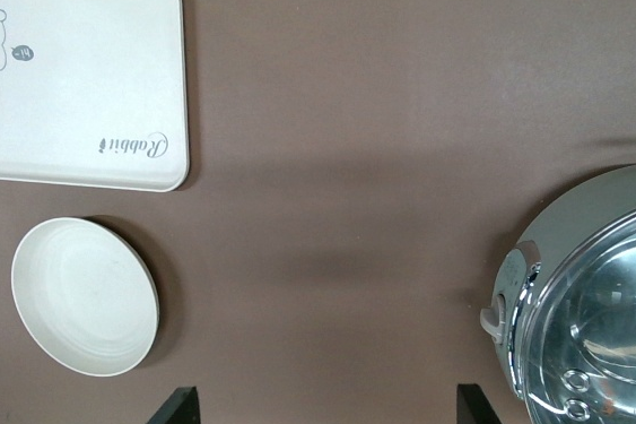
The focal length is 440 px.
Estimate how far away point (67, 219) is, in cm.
49.0
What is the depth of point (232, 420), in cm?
53.3
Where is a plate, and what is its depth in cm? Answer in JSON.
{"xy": [86, 295], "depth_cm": 53.5}
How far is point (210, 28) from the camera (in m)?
0.424
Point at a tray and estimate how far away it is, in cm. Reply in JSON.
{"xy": [85, 74], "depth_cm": 46.2}
